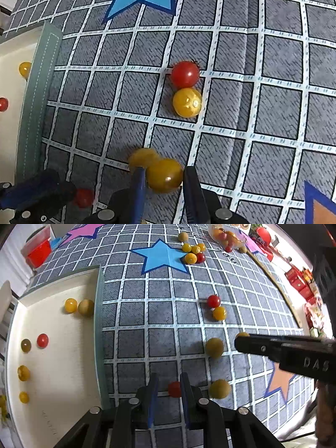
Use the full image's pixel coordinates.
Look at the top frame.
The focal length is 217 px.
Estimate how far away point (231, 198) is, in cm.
14.5
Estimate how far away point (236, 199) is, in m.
0.14
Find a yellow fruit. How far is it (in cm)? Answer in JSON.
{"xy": [142, 156], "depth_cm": 15.4}
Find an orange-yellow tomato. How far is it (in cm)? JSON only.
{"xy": [164, 176], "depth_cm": 11.8}
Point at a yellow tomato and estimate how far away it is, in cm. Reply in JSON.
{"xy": [187, 102], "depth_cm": 15.0}
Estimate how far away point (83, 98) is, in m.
0.21
